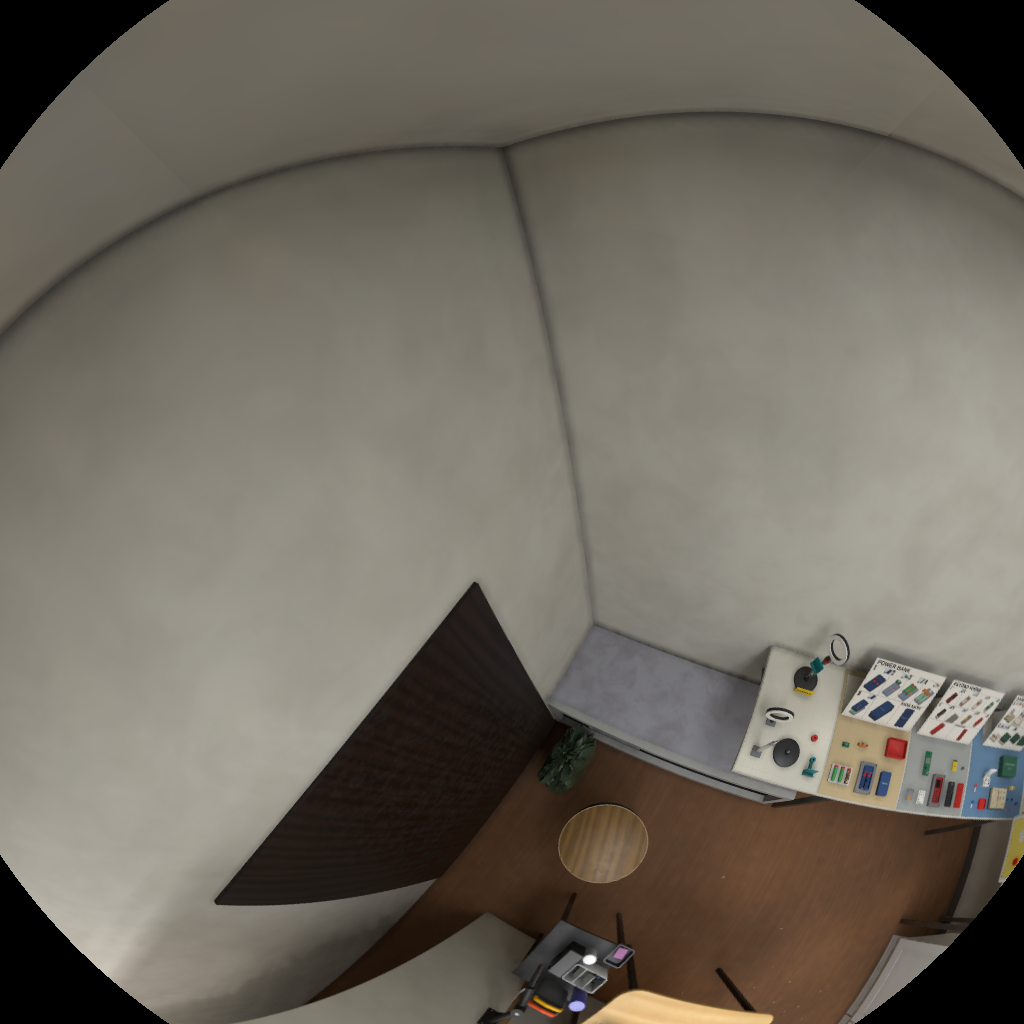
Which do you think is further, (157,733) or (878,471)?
(878,471)

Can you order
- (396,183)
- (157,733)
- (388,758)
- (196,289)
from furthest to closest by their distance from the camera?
(388,758) > (396,183) > (157,733) > (196,289)

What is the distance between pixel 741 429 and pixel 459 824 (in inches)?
79.43

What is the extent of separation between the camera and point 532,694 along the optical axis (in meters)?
1.562

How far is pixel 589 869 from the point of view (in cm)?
105.2

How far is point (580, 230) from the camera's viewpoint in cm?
69.0

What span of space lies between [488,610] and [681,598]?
88.4cm

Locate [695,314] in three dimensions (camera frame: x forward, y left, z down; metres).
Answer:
(0.693, -0.419, -0.451)

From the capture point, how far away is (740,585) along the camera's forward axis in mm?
1182

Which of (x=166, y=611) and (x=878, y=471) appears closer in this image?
(x=166, y=611)

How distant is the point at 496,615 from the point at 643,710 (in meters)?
1.104

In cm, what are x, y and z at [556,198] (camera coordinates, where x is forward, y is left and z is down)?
(65.2, -10.5, -73.8)

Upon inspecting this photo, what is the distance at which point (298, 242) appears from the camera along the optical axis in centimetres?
38.4

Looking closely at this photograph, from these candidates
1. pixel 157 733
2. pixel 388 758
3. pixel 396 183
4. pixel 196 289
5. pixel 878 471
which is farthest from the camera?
pixel 388 758

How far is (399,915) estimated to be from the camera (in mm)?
1172

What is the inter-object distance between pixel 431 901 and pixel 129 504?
2.512m

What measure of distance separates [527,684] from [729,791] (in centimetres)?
140.9

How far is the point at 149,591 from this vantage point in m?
0.335

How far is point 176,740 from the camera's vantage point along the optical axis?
362 millimetres

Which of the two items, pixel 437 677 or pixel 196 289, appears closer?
pixel 196 289

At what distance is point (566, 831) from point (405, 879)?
0.816 meters

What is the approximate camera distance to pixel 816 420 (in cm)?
66.2

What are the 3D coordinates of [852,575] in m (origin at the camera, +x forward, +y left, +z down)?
(0.828, -1.096, 0.204)
